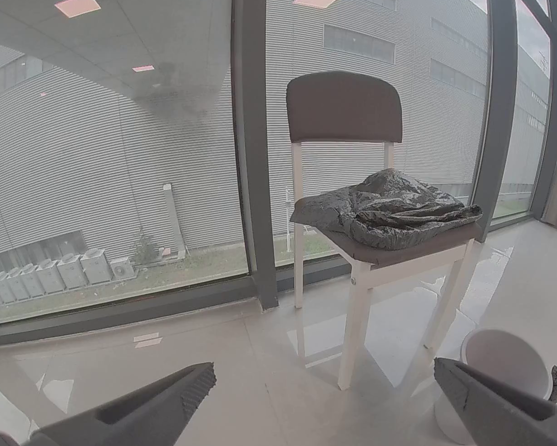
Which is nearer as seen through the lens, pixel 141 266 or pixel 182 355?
pixel 182 355

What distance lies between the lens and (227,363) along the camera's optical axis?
0.642 metres

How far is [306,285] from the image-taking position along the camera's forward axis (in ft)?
3.222

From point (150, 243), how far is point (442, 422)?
3.467 feet

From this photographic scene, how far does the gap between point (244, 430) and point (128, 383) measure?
39.6 cm

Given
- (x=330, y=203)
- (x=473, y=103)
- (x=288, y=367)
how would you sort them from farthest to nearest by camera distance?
(x=473, y=103) → (x=288, y=367) → (x=330, y=203)

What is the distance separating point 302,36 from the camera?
2.405 ft

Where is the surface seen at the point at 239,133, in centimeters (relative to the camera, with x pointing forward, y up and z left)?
(69.6, 26.7, 11.9)

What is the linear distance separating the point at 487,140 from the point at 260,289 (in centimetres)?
160.3

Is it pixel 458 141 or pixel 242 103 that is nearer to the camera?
pixel 242 103

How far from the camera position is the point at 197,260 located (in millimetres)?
906

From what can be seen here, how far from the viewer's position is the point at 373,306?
82.3cm

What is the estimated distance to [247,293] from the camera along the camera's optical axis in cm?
91.8

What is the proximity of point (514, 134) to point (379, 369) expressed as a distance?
6.779ft

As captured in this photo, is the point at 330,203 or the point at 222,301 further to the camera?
the point at 222,301

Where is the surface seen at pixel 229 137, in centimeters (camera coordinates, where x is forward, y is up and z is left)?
(78.9, 28.8, 17.0)

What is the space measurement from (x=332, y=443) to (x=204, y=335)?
0.531m

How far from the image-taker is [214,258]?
0.927m

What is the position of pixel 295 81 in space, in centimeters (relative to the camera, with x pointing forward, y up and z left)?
(60.0, 39.0, -3.5)

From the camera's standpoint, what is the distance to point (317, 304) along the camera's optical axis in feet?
2.827

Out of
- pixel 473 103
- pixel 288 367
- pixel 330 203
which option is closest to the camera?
pixel 330 203

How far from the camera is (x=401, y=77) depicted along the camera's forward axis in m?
0.881

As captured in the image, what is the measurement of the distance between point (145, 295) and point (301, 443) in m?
0.766
